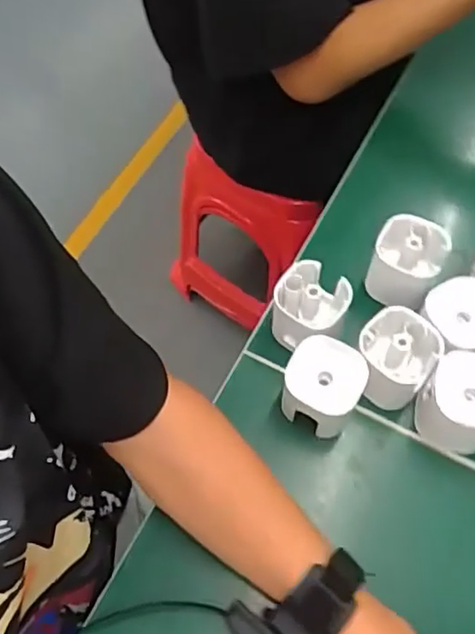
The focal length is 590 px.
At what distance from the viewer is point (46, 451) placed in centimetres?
33.8

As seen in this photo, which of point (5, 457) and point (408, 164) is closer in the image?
point (5, 457)

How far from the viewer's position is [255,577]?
0.405m

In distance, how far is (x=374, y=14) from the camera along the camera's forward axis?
22.36 inches

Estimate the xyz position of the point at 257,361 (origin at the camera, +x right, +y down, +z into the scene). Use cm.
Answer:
(1.6, 3.7, 51.7)

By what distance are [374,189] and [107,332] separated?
1.443 feet

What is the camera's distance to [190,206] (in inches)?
42.92

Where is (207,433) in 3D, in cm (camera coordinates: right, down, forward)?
(-2.1, 7.6, 40.0)

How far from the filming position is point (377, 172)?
2.269 feet

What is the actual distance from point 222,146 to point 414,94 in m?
0.324

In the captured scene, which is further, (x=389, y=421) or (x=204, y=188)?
(x=204, y=188)

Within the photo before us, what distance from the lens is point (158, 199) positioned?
146.5cm

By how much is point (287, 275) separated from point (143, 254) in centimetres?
108.7

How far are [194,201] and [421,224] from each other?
24.98 inches

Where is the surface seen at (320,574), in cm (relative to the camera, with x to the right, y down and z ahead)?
(5.0, 15.7, 38.0)

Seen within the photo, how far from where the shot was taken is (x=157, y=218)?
1487mm

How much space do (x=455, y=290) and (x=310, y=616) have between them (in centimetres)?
25.7

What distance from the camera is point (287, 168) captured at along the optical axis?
842 millimetres

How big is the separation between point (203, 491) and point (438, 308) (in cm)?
23.0

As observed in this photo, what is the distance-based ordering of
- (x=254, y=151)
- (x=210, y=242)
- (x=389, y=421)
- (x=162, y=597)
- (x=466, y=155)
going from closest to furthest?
(x=162, y=597), (x=389, y=421), (x=466, y=155), (x=254, y=151), (x=210, y=242)

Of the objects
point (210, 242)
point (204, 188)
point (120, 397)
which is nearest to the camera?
point (120, 397)

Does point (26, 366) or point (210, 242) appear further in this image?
point (210, 242)

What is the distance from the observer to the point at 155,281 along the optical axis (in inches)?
60.20
